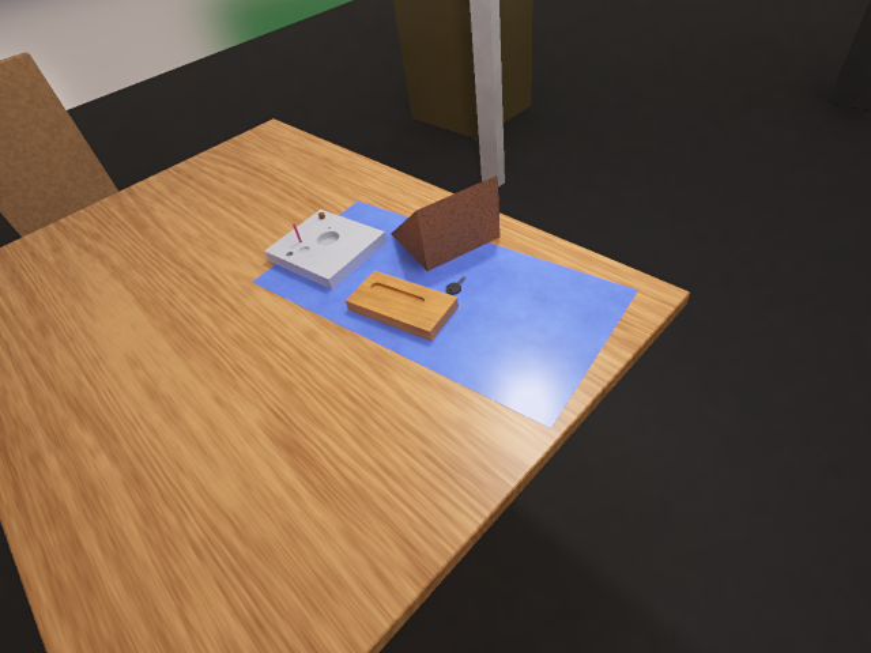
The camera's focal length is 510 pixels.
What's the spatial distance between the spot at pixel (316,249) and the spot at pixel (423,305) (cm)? 27.1
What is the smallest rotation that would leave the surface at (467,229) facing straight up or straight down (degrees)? 90
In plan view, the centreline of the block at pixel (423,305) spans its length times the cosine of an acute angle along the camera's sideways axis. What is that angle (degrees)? 32
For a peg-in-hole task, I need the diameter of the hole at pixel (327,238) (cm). 4.5
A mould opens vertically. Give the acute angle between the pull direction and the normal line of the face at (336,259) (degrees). 0
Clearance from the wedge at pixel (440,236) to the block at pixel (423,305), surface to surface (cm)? 5.5
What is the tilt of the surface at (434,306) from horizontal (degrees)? 0
